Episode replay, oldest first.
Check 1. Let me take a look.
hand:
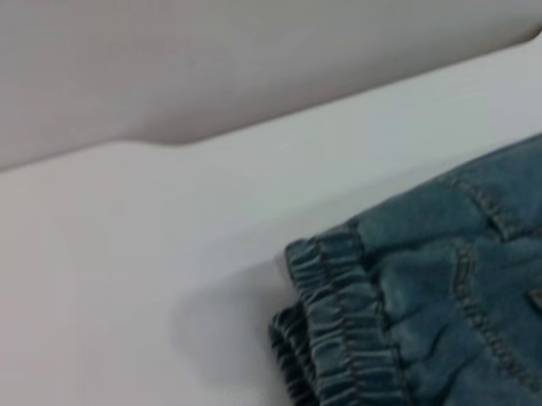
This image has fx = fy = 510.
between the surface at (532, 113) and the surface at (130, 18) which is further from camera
Between the surface at (532, 113) and the surface at (130, 18), the one lying at greater depth is the surface at (532, 113).
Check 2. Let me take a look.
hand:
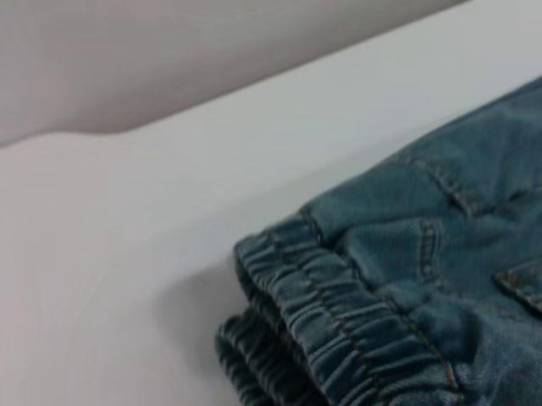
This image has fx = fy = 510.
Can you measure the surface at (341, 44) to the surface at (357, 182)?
The estimated distance from the surface at (357, 182) to the surface at (341, 44) is 16.5 centimetres.
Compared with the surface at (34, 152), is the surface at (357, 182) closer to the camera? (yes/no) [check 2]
Yes.
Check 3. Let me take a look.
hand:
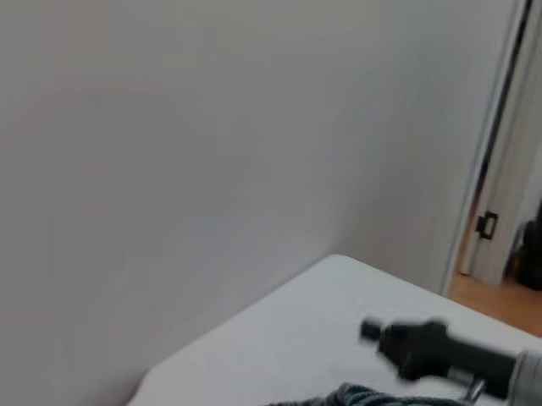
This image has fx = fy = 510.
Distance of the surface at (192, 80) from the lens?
Judging by eye, the surface at (192, 80) is 46.4 centimetres from the camera.
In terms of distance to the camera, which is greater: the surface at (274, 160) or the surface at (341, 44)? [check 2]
For the surface at (274, 160) versus the surface at (341, 44), the deeper object is the surface at (341, 44).
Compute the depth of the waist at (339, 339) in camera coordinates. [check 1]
The estimated depth of the waist at (339, 339) from the camera is 25.7 centimetres.
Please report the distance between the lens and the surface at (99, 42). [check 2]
The depth of the surface at (99, 42) is 29.1 centimetres.
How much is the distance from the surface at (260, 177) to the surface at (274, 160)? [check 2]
The real-world distance between the surface at (260, 177) and the surface at (274, 160) is approximately 1.5 centimetres.
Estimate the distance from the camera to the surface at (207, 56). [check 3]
The z-distance from the camera to the surface at (207, 56) is 47.0 centimetres.
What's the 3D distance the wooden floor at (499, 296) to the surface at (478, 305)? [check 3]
Straight-line distance, the wooden floor at (499, 296) to the surface at (478, 305): 13.1 centimetres.
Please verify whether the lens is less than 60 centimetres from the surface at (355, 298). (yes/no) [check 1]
Yes.
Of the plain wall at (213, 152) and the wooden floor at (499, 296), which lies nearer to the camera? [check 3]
When the plain wall at (213, 152) and the wooden floor at (499, 296) are compared by distance to the camera, the closer is the plain wall.
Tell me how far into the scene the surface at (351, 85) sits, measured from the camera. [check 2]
The range from the camera to the surface at (351, 85) is 34.7 centimetres.
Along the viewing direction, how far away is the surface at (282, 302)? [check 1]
Relative to the camera, the surface at (282, 302) sits at a depth of 29.8 centimetres.
